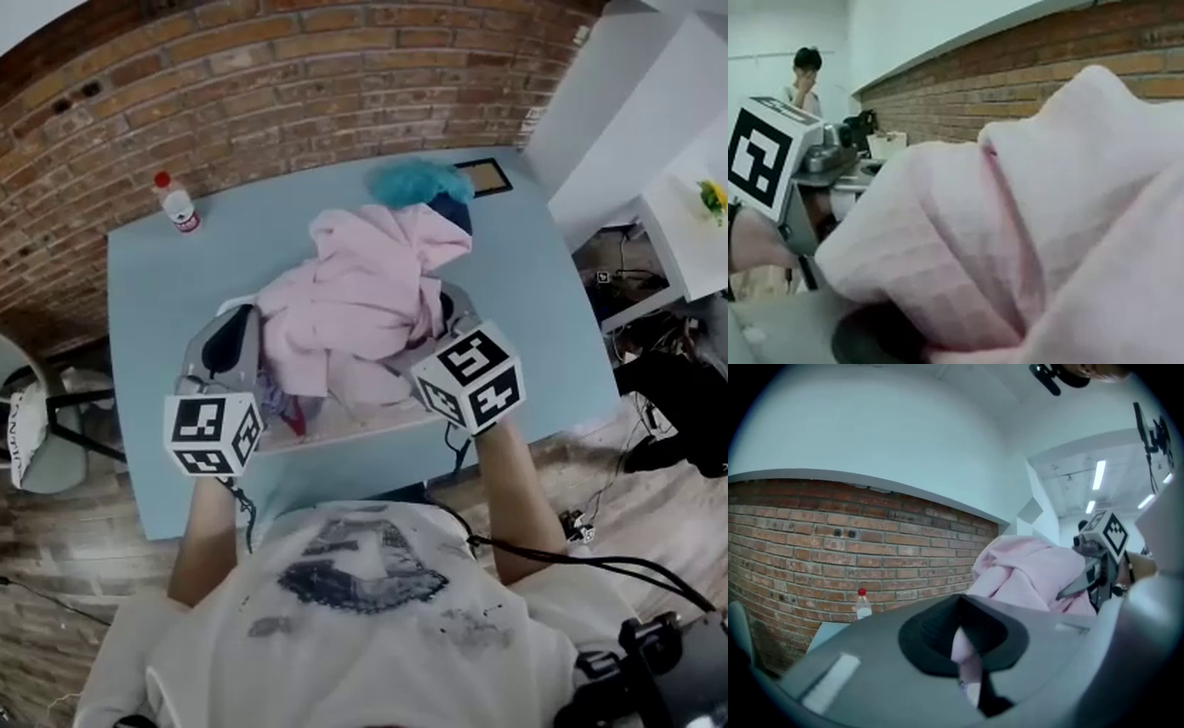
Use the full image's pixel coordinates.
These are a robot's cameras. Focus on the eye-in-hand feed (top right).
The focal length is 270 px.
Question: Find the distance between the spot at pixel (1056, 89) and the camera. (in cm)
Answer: 73.5

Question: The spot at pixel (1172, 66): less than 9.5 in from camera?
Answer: no

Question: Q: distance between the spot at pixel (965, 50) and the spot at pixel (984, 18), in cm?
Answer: 42.0

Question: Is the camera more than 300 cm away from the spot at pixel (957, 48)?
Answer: no

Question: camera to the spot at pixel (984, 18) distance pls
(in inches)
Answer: 30.0

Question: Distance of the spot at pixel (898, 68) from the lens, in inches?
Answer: 68.3

